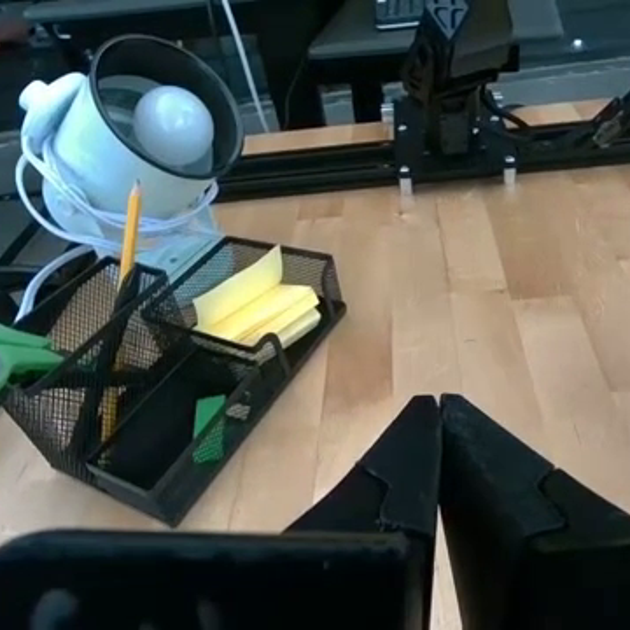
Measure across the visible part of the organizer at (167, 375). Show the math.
Physical span: about 20.4 cm
Opposite edges: (62, 469), (246, 239)
Span in the image = sqrt((246 - 62)^2 + (469 - 239)^2) = 295 px
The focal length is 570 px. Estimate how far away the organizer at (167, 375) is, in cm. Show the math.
Distance from the camera = focal length * physical span / span in the image = 570 * 20.4 / 295 = 39.4 cm
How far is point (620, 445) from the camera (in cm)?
33.3
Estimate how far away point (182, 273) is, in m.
0.41
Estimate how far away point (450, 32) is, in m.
0.47
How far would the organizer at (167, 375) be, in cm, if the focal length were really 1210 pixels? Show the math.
Distance from the camera = focal length * physical span / span in the image = 1210 * 20.4 / 295 = 83.7 cm
